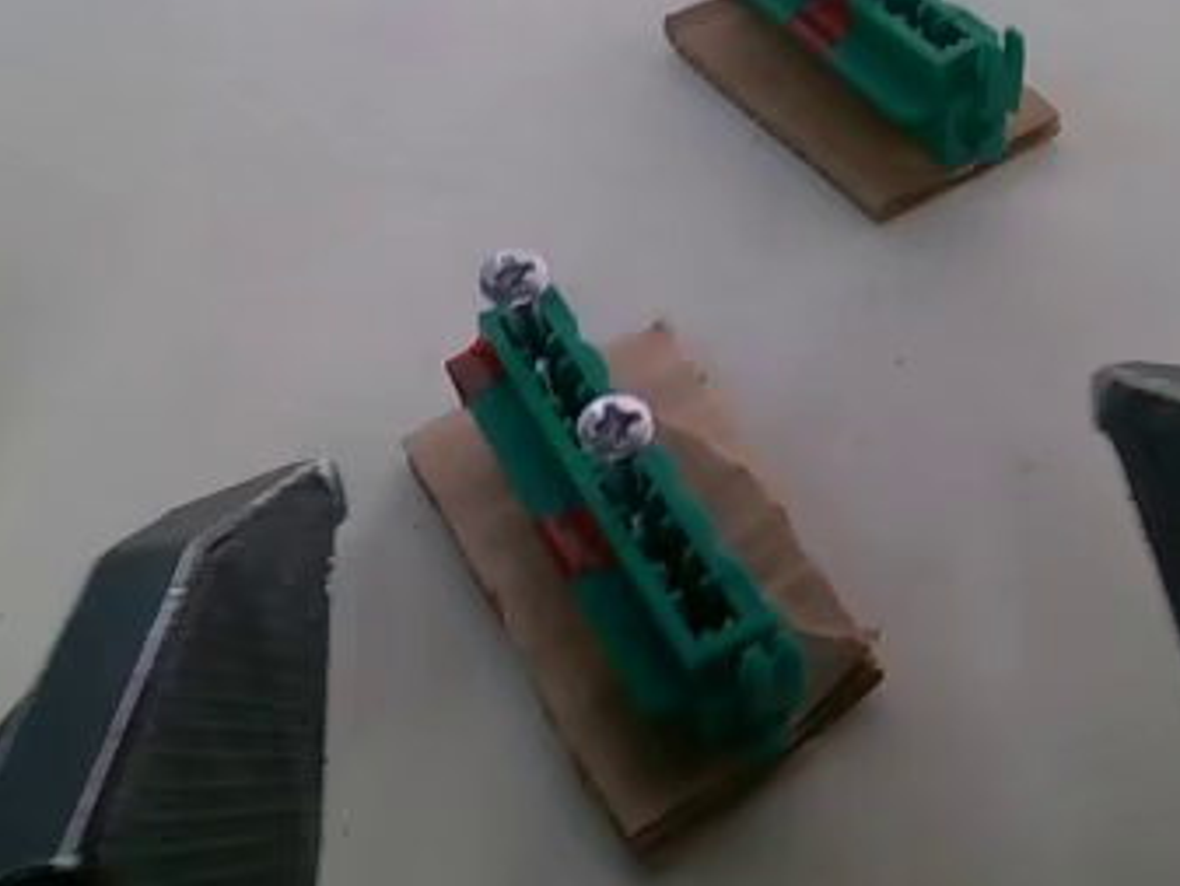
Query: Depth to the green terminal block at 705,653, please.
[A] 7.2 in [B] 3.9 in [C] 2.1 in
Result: B
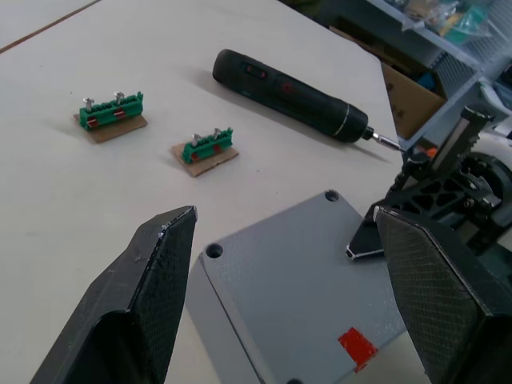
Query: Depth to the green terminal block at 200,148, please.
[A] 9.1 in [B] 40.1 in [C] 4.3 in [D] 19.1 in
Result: A
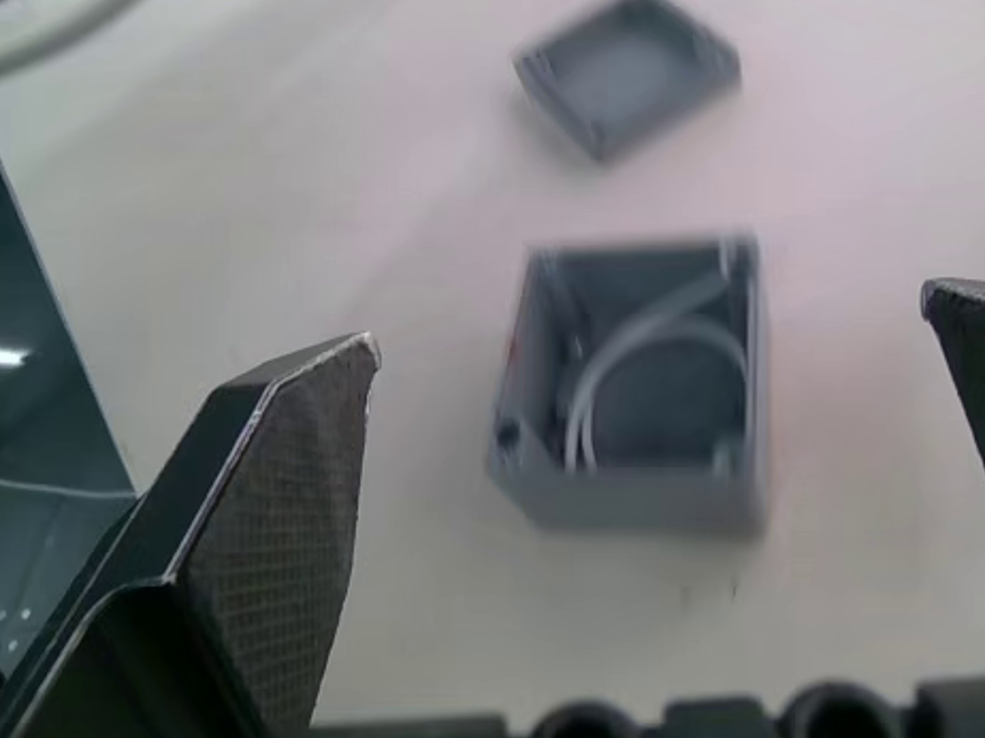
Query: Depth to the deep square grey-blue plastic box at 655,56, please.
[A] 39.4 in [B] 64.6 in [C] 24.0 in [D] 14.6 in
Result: D
